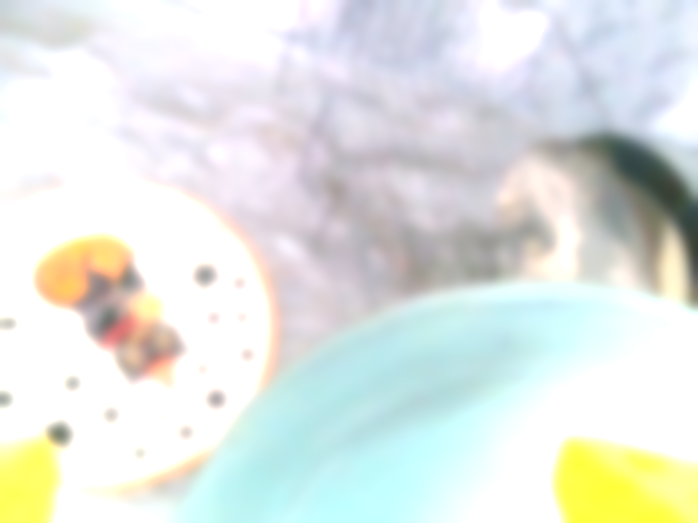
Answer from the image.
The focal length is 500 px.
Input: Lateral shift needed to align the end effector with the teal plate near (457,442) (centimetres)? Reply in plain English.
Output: The lateral offset of the teal plate near (457,442) from the gripper fingertips is 4.7 centimetres to the right.
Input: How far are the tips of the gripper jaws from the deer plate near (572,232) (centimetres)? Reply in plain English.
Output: The straight-line distance between the gripper tips and the deer plate near (572,232) is 37.1 centimetres.
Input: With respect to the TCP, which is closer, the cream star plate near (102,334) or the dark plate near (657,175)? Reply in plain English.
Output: Out of the cream star plate near (102,334) and the dark plate near (657,175), the TCP is closer to the cream star plate.
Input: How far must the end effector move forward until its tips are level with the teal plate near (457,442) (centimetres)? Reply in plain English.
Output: In the gripper's forward direction, the gap from the tips to the teal plate near (457,442) measures 4.8 centimetres.
